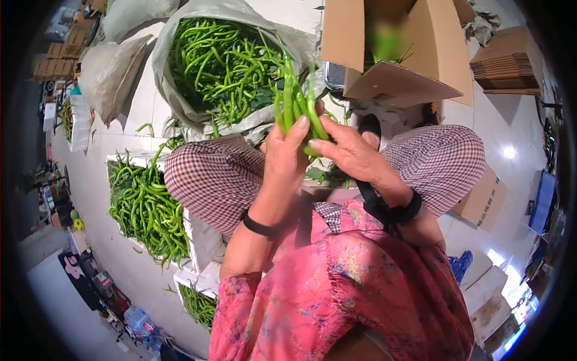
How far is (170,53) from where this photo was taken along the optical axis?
1.561ft

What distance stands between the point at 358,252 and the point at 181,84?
75.0cm

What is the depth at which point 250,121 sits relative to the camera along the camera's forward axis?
607 mm

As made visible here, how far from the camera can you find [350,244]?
265mm

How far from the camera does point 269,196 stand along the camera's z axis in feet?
0.907

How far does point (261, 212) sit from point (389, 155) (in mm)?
364

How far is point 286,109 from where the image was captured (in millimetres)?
248

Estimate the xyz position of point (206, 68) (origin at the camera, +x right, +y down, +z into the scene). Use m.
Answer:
(-0.301, -0.369, 0.548)

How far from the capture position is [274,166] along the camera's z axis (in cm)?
26.0

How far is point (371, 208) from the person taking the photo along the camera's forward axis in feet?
1.022

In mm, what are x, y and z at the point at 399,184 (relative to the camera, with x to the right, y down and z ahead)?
(165, 21, 241)

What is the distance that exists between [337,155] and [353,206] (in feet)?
0.666

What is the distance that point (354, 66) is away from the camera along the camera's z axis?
28.8 cm

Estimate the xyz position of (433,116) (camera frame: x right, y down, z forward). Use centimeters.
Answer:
(55.9, -20.9, 53.6)

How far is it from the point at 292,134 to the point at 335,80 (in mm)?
383

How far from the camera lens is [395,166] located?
411mm

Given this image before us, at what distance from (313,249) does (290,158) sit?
15.3cm
